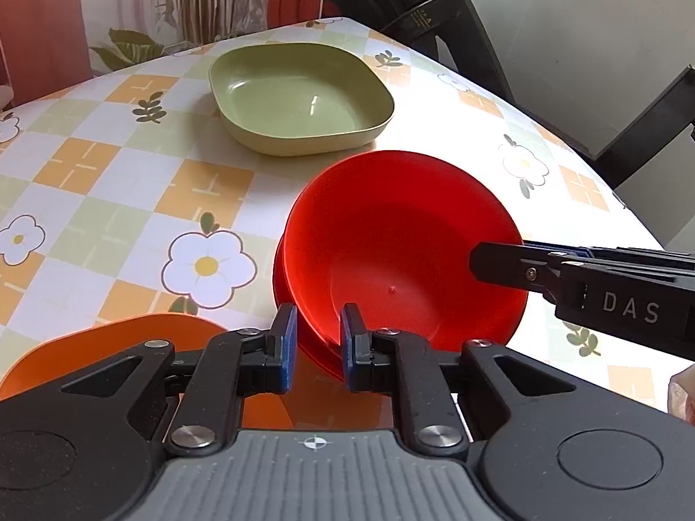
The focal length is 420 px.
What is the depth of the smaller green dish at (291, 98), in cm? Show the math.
Actual size ≈ 15.0 cm
Edges: (217, 103), (389, 93)
Size in pixels = √((389 − 217)² + (103 − 93)²) = 172 px
Depth = focal length × actual size ÷ size in pixels = 420 × 15.0 ÷ 172 = 36.6 cm
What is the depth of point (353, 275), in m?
0.212
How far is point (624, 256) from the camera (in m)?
0.155
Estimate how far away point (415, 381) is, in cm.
7.7
